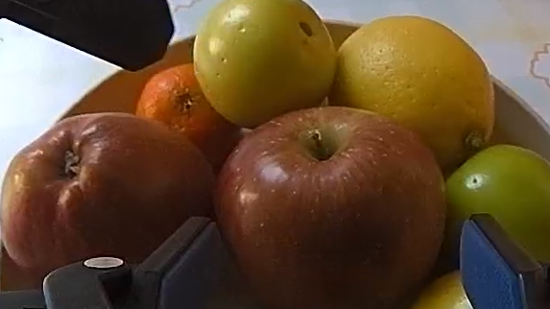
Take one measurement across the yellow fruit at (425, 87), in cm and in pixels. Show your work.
True size: about 5.6 cm
Edge pixels: (346, 40), (491, 126)
Apparent size = sqrt((491 - 346)^2 + (126 - 40)^2) = 169 px
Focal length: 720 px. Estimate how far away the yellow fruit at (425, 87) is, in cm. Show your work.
Depth = focal length * true size / apparent size = 720 * 5.6 / 169 = 23.9 cm
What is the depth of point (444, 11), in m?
0.339
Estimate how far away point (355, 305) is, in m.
0.190
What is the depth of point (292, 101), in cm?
22.5
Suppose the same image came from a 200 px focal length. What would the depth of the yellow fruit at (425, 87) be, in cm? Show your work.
Depth = focal length * true size / apparent size = 200 * 5.6 / 169 = 6.6 cm
